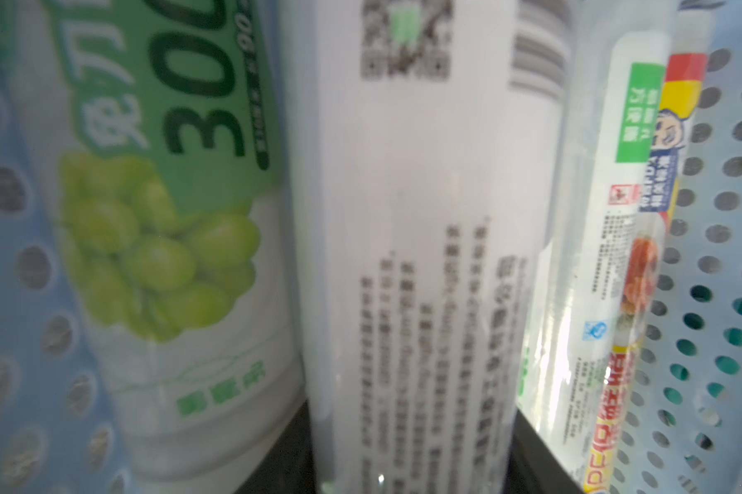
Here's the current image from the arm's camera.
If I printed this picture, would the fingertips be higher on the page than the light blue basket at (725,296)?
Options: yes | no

no

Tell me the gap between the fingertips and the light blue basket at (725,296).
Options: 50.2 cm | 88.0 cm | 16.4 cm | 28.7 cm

16.4 cm

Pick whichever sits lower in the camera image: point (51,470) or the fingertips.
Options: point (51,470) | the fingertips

point (51,470)

